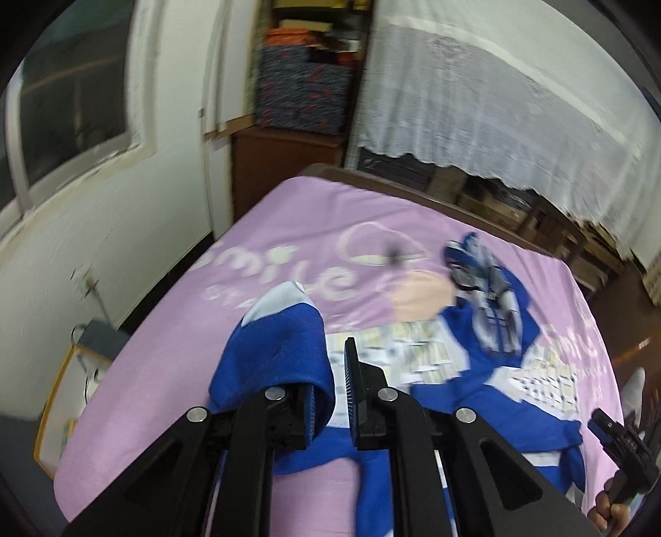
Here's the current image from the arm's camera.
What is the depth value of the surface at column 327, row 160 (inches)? 47.0 inches.
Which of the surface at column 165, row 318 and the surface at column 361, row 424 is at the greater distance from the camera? The surface at column 165, row 318.
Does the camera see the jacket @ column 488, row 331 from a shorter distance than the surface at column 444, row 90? Yes.
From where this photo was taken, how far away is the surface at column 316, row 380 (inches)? 3.4 inches.
